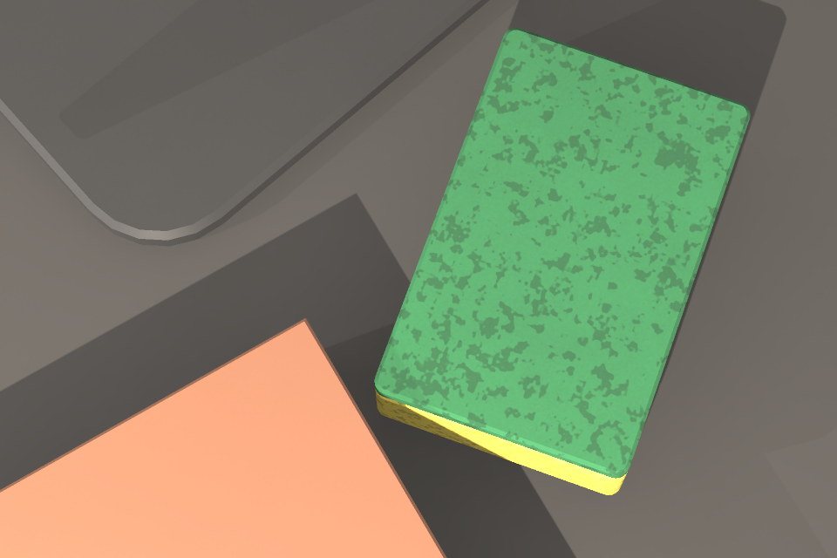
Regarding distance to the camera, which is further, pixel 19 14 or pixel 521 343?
pixel 19 14

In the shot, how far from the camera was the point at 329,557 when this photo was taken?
23.06 inches

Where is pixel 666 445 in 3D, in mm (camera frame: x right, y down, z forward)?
(67, 45, 633)

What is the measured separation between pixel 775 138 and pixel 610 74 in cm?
5.8

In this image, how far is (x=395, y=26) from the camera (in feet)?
2.14

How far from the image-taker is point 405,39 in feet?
2.14

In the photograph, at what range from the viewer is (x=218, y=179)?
0.64 meters

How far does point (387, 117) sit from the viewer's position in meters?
0.66

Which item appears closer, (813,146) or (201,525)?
(201,525)

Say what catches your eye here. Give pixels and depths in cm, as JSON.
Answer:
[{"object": "sponge", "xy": [561, 261], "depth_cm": 61.3}]

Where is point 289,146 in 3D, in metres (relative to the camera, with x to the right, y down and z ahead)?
(-0.035, -0.036, 0.645)

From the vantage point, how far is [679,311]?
0.61 m

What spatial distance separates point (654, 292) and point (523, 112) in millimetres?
60

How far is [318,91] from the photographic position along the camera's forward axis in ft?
2.13

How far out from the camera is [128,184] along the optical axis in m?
0.64

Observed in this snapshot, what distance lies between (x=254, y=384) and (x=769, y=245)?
0.497 feet

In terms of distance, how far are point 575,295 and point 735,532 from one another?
3.09 inches
